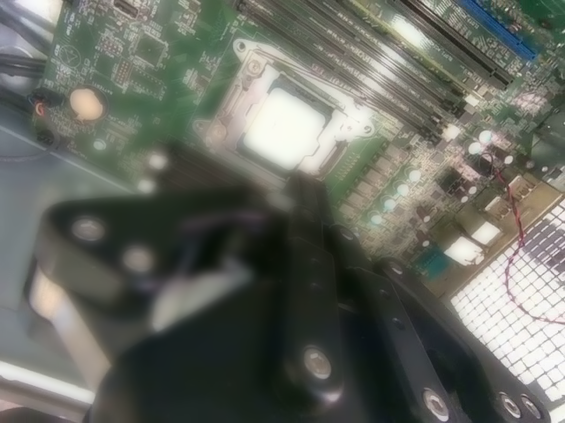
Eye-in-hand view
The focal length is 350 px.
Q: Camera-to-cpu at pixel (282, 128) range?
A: Approximately 8.8 in.
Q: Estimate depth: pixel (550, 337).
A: Approximately 7.2 in.
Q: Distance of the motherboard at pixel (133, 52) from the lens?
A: Approximately 8.2 in.
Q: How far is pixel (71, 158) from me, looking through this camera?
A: Approximately 9.3 in.
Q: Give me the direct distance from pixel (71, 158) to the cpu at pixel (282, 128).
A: Approximately 5.8 in.
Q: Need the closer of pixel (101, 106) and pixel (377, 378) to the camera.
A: Pixel (377, 378).
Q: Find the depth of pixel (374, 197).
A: Approximately 10.1 in.
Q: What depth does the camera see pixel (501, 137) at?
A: Approximately 9.2 in.
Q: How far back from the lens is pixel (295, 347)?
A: Approximately 2.5 in.
